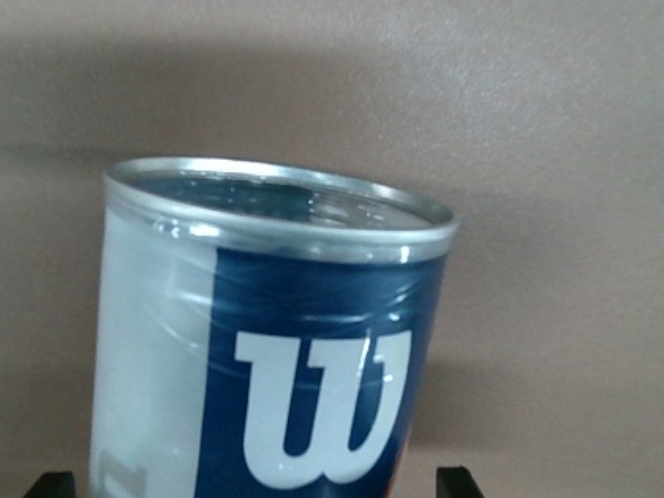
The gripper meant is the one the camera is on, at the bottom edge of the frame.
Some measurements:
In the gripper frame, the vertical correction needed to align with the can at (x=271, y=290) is 0.061 m up.
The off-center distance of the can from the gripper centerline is 0.006 m to the right.
